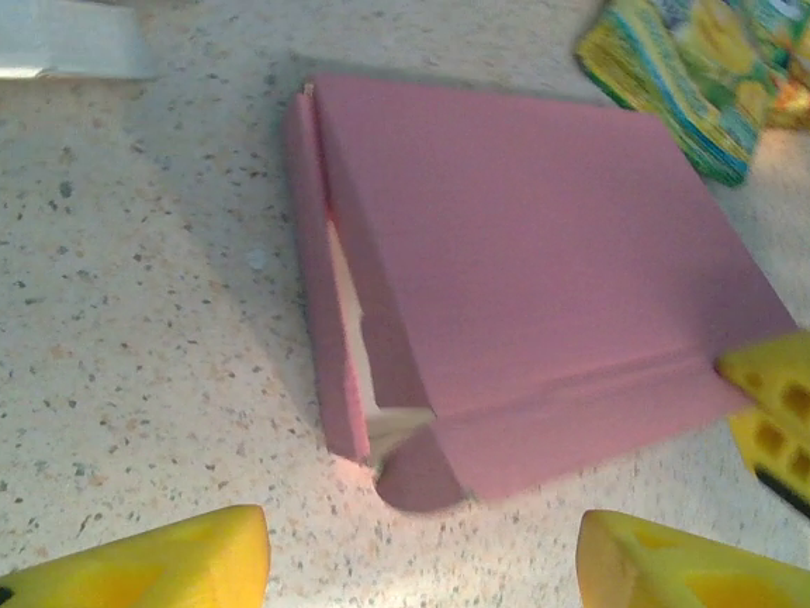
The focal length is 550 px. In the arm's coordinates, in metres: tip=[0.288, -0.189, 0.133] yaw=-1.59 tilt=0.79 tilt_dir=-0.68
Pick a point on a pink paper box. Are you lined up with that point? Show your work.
Pink paper box: at (532, 285)
Where the gripper would land if lowered straight down: (247, 467)
Offset right in the picture ≈ 0.077 m
Offset up in the picture ≈ 0.062 m
Picture right, in the arm's axes = (cos(yaw), sin(yaw)) = (cos(-1.59), sin(-1.59)) = (-0.019, -1.000)
Picture up, in the arm's axes = (-sin(yaw), cos(yaw)) = (1.000, -0.019)
Move = offset right · picture right + offset up · picture up = 0.077 · (-0.019, -1.000) + 0.062 · (1.000, -0.019) = (0.061, -0.078) m
New position = tip + move = (0.288, -0.189) + (0.061, -0.078) = (0.349, -0.267) m
Distance to move = √(0.061² + (-0.078)²) = 0.099 m
Lined up (within 0.02 m)? 0.099 ≥ 0.02, so no
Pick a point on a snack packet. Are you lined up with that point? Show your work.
Snack packet: at (701, 64)
Where the gripper would land if lowered straight down: (247, 467)
Offset right in the picture ≈ 0.233 m
Offset up in the picture ≈ 0.213 m
Picture right, in the arm's axes = (cos(yaw), sin(yaw)) = (cos(-1.59), sin(-1.59)) = (-0.019, -1.000)
Picture up, in the arm's axes = (-sin(yaw), cos(yaw)) = (1.000, -0.019)
Move = offset right · picture right + offset up · picture up = 0.233 · (-0.019, -1.000) + 0.213 · (1.000, -0.019) = (0.209, -0.237) m
New position = tip + move = (0.288, -0.189) + (0.209, -0.237) = (0.497, -0.426) m
Distance to move = √(0.209² + (-0.237)²) = 0.316 m
Lined up (within 0.02 m)? 0.316 ≥ 0.02, so no
